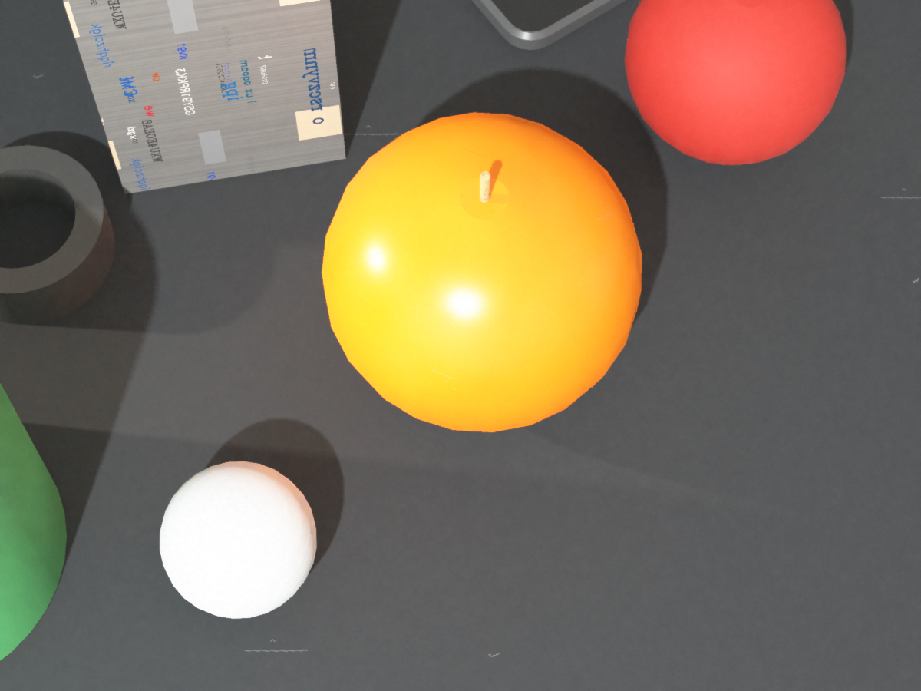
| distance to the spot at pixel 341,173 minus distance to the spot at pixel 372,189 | 8.0 centimetres |
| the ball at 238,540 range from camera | 43.7 centimetres |
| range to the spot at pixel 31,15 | 55.2 centimetres |
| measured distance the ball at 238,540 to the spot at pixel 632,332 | 13.4 centimetres |
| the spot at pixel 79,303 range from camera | 50.7 centimetres |
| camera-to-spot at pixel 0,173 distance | 50.5 centimetres |
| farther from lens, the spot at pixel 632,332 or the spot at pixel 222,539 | The spot at pixel 632,332 |
